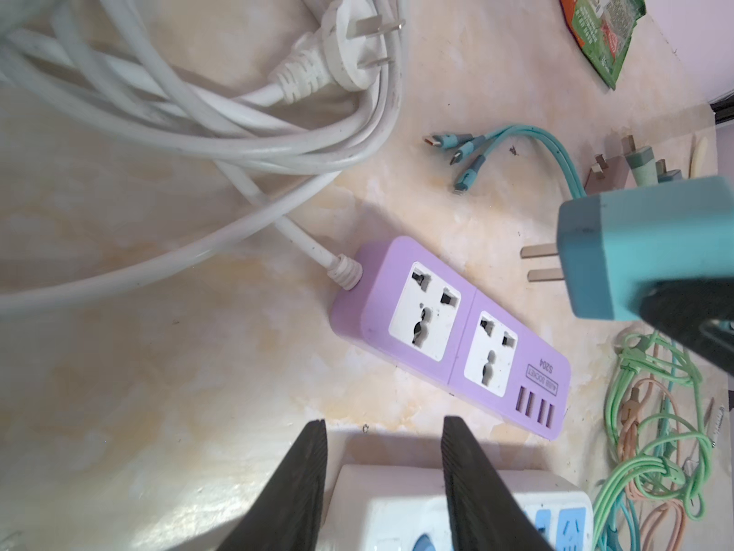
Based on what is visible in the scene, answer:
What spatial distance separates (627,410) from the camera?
0.937 ft

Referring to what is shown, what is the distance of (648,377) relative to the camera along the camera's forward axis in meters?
0.323

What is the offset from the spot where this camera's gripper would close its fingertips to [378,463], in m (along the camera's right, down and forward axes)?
(0.002, 0.043, 0.066)

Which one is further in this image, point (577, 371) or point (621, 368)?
point (621, 368)

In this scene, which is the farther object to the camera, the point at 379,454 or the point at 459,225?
the point at 459,225

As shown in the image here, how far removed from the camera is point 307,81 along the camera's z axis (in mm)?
132

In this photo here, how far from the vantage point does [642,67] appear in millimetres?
362

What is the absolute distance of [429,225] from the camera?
183 millimetres

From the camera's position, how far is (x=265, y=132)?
4.54 inches

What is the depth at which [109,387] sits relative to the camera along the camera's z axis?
11.2 cm

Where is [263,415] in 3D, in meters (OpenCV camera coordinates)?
(-0.044, 0.055, 0.136)

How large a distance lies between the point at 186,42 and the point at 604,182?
1.043ft

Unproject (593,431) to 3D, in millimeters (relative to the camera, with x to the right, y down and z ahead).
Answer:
(201, 128, 267)

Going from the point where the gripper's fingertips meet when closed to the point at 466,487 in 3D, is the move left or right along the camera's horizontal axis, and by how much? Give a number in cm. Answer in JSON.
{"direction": "right", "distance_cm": 1.8}

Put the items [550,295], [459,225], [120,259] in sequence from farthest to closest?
[550,295]
[459,225]
[120,259]

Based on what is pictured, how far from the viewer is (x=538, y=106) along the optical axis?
244 millimetres

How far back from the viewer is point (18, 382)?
0.102 m

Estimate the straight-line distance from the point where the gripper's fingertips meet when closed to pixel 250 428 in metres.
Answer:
0.066

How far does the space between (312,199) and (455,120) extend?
115 millimetres

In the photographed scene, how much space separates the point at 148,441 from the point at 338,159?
11.9 cm

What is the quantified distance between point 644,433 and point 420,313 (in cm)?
34.9

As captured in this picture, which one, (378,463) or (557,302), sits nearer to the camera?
(378,463)

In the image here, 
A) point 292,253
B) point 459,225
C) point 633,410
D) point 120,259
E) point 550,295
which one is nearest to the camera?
point 120,259

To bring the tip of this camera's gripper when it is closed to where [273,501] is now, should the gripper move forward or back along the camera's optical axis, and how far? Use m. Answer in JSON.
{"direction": "back", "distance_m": 0.031}

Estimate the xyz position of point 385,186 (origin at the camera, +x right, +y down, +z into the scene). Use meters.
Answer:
(0.011, -0.046, 0.169)

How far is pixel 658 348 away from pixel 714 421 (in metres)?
0.197

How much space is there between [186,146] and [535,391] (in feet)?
0.669
